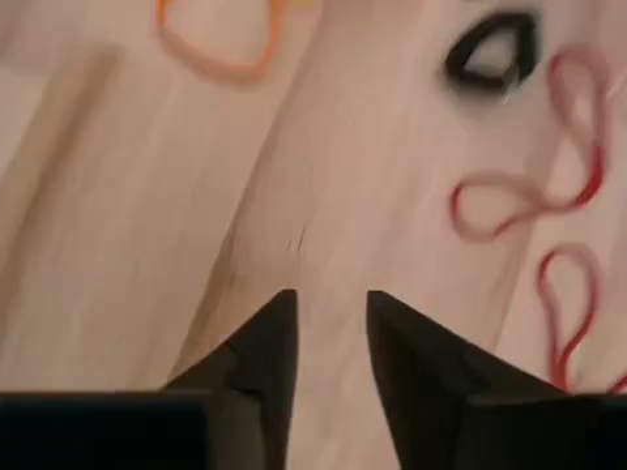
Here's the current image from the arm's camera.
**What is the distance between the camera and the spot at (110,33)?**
0.180 m

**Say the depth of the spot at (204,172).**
0.184 m

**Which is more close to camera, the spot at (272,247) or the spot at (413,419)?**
the spot at (413,419)

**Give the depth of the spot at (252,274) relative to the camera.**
0.184 m

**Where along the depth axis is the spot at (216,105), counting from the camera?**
0.187 m

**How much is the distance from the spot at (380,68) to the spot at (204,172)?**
0.098 m

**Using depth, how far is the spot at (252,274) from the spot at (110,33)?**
0.122 m

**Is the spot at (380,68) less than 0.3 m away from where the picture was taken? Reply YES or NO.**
YES

